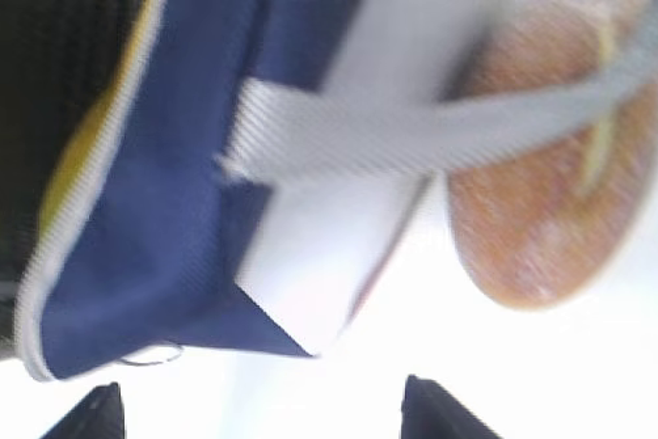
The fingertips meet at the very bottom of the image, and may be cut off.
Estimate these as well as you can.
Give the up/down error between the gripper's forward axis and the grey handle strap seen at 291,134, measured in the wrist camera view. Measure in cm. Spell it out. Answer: four centimetres up
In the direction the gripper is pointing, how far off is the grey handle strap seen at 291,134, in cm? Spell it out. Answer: seven centimetres
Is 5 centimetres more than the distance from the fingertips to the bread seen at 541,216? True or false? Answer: false
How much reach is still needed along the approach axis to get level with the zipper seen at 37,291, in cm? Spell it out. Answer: seven centimetres
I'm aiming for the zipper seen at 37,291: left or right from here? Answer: left
